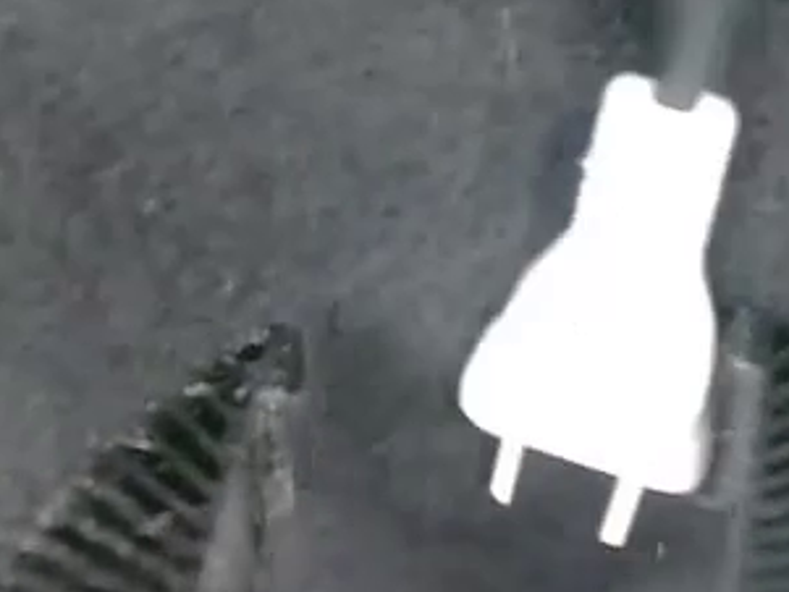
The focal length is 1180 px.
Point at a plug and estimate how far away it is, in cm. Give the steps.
Position in the image: (585, 373)
Opposite edges: (509, 300), (715, 316)
Size in the image = sqrt((715 - 509)**2 + (316 - 300)**2) = 207 px
Physical size ~ 2.0 cm
Distance from the camera = focal length * physical size / size in the image = 1180 * 2.0 / 207 = 11.4 cm
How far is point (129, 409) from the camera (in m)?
0.130
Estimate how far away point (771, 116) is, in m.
0.111
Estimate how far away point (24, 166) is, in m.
0.115
